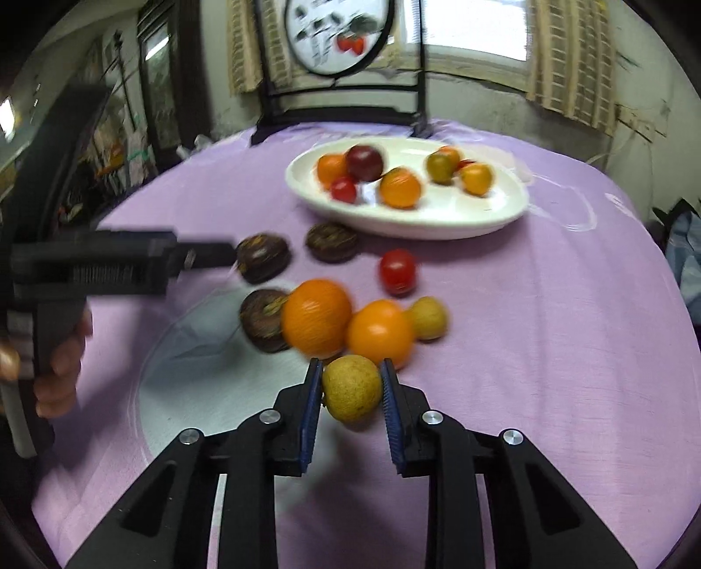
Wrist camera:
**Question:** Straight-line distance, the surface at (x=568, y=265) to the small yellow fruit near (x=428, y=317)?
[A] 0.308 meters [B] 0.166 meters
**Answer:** B

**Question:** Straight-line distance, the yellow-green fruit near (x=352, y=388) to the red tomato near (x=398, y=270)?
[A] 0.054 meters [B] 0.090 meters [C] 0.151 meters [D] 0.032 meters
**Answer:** B

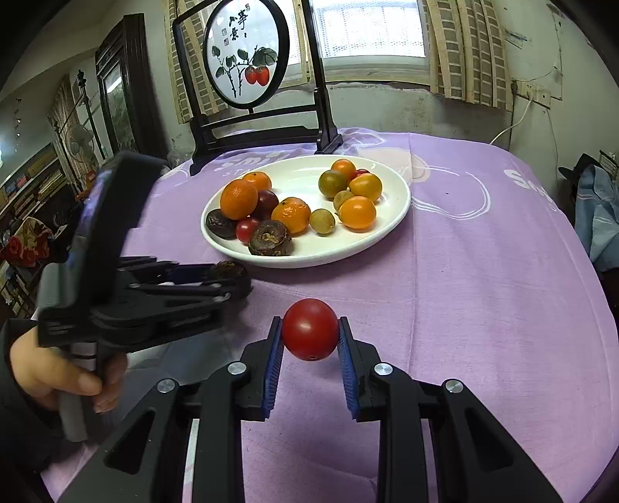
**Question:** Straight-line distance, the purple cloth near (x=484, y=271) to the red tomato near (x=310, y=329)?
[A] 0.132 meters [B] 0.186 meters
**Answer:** B

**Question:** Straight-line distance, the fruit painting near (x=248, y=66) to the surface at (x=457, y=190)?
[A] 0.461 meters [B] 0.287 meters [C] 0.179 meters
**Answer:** A

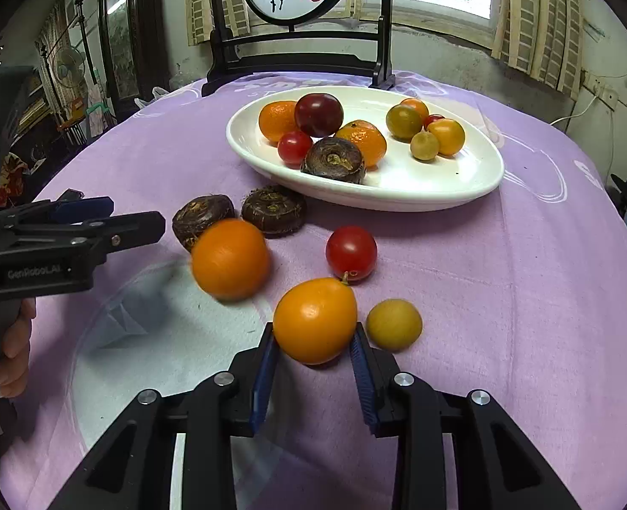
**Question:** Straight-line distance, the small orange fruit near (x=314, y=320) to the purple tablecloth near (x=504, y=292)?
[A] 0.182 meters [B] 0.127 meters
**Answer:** B

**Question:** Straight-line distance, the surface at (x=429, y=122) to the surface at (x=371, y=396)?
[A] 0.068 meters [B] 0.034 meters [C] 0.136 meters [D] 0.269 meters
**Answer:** D

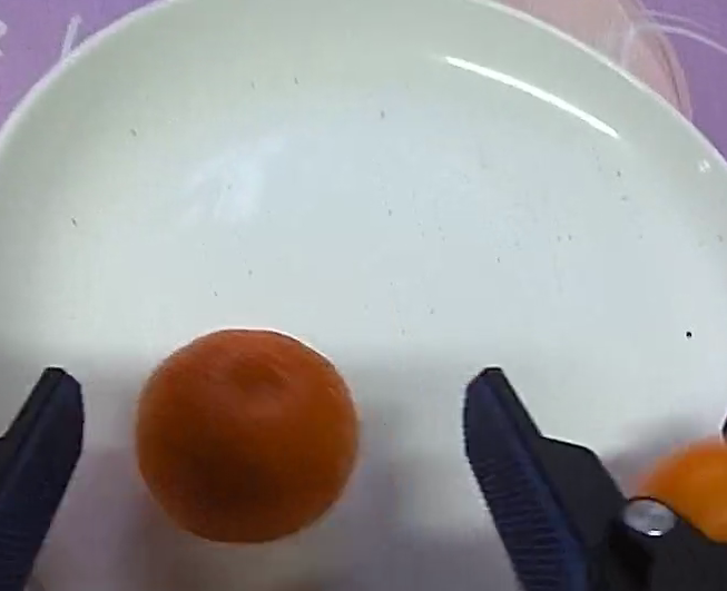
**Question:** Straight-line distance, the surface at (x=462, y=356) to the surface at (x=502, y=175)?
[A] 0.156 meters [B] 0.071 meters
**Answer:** B

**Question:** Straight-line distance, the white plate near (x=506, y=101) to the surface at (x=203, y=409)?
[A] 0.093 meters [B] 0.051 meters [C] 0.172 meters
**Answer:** C

